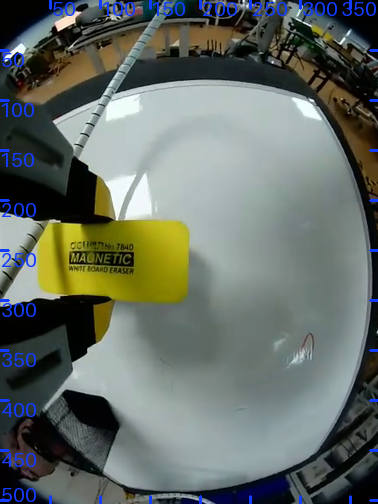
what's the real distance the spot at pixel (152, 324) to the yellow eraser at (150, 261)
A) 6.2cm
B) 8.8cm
B
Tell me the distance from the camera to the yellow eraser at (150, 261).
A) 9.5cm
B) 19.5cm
A
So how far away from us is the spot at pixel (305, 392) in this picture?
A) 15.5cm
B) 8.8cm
A
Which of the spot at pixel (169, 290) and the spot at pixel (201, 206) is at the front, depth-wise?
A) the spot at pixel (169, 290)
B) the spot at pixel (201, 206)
A
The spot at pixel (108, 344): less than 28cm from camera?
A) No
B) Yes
B
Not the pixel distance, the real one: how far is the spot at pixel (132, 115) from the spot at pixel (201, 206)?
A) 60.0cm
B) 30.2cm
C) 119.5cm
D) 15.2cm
D
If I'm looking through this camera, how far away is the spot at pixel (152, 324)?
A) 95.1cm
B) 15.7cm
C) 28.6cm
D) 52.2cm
B
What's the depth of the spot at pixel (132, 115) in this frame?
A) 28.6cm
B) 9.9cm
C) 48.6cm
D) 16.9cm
D
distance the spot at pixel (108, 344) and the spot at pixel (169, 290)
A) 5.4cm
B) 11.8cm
B
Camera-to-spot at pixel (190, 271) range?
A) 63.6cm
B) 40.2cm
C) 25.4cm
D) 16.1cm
D
